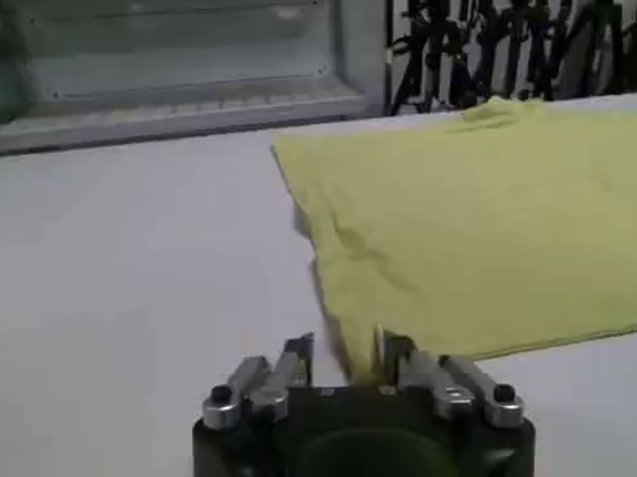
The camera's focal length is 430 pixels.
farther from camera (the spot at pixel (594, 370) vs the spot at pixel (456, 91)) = spot at pixel (456, 91)
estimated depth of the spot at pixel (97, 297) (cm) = 27.8
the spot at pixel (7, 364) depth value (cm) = 23.1
